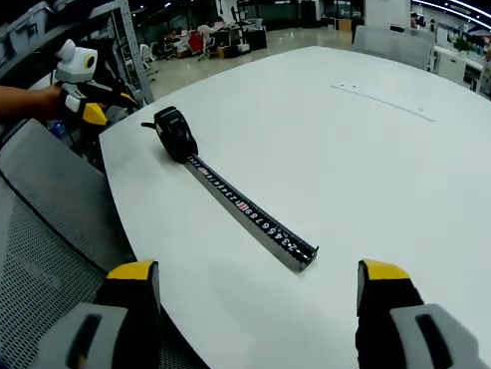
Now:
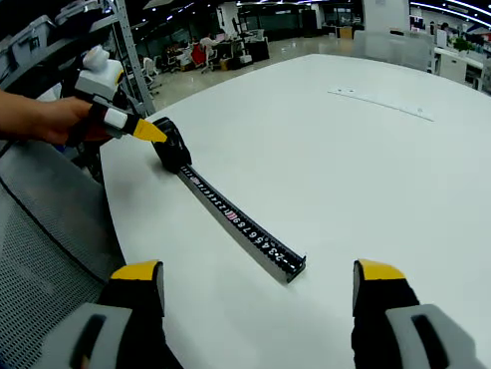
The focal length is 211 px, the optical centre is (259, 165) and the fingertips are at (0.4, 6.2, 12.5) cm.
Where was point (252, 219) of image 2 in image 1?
[264, 211]
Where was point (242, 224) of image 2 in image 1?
[254, 215]
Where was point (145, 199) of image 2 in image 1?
[151, 189]
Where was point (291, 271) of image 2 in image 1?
[304, 260]
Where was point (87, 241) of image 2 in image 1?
[91, 233]
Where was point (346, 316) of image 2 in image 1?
[349, 316]
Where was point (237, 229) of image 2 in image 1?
[250, 220]
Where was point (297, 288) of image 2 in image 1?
[308, 276]
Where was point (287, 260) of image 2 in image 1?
[300, 250]
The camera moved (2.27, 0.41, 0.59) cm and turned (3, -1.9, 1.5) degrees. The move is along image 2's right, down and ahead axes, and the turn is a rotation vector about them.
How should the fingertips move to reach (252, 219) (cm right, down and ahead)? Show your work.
Same point in image 1: (264, 211)
Lens distortion: small
Without the rotation = (264, 211) rotated by (-3, 1.9, -1.5) degrees = (272, 223)
Parallax in x = 272 - 252 = 20 px
Pixels from centre = 272 - 259 = 13 px
Depth = (focal length * move right - pixels from centre * move ahead) / parallax = (211 * 2.27 - 13 * 0.59) / 20 = (478.97 - 7.67) / 20 = 471.3 / 20 = 23.6 cm
Right of the camera ≈ -0.8 cm
Down from the camera ≈ 6.3 cm
From the fingertips = (right, down, depth) - fingertips = (-0.8, 6.3, 23.6) - (0.4, 6.2, 12.5) = (-1.2, 0.1, 11.1) cm
Would the fingertips close on that exact spot? no
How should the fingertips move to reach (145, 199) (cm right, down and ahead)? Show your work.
Same point in image 1: (151, 189)
Lens distortion: too large to triangulate
Depth ≈ 30.1 cm
Right of the camera ≈ -18.3 cm
Down from the camera ≈ 5.6 cm
From the fingertips = (right, down, depth) - fingertips = (-18.3, 5.6, 30.1) - (0.4, 6.2, 12.5) = (-18.7, -0.6, 17.6) cm
Would the fingertips close on that exact spot? no
